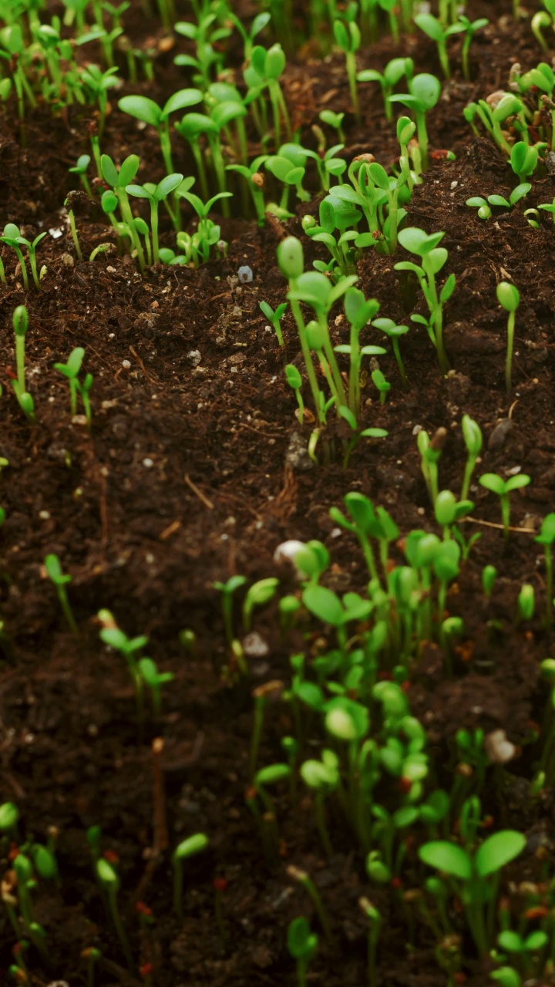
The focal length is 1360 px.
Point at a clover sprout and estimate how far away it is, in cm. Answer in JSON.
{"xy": [428, 282], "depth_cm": 28.6}
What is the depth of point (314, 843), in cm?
25.0
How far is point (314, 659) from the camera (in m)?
0.254
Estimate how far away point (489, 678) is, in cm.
25.4
